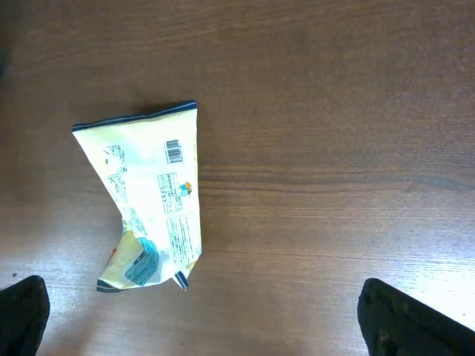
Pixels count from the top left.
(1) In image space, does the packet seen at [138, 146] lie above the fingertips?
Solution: Yes.
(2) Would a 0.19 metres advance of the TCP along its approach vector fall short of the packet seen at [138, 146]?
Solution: yes
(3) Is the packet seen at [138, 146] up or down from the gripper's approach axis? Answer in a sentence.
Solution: In the gripper's own frame, the vertical direction toward the packet seen at [138, 146] is down.
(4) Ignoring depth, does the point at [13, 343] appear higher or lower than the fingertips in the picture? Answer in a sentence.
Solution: In the picture, the point at [13, 343] appears lower than the fingertips.
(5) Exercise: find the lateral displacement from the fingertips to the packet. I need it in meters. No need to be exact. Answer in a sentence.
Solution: The left-right offset of the packet with respect to the end effector is 0.07 metres to the left.
